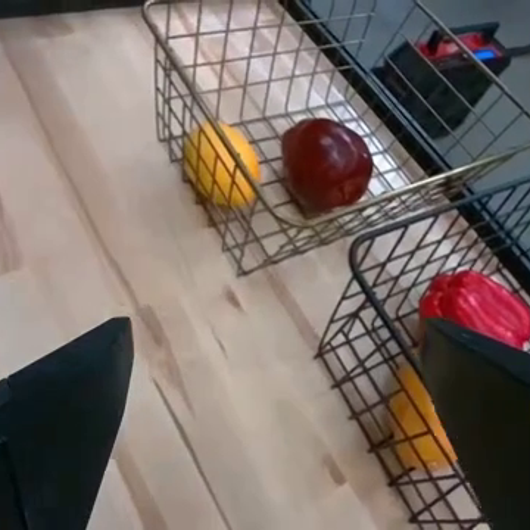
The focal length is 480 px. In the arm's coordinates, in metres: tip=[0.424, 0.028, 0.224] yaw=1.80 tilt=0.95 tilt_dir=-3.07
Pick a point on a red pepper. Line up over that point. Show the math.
Red pepper: pixel (467, 299)
Spot straight below the gripper: (184, 489)
Gap right in the picture ≈ 0.196 m
Gap up in the picture ≈ 0.128 m
Picture right, in the arm's axes = (cos(yaw), sin(yaw)) = (cos(1.80), sin(1.80)) = (-0.227, 0.974)
Picture up, in the arm's axes = (-sin(yaw), cos(yaw)) = (-0.974, -0.227)
Move = gap right × picture right + gap up × picture up = 0.196 × (-0.227, 0.974) + 0.128 × (-0.974, -0.227) = (-0.169, 0.162) m
Goal = tip + move = (0.424, 0.028) + (-0.169, 0.162) = (0.255, 0.190) m
Distance to move = √((-0.169)² + 0.162²) = 0.234 m
Lined up to begin with (within 0.02 m)? 0.234 ≥ 0.02, so no
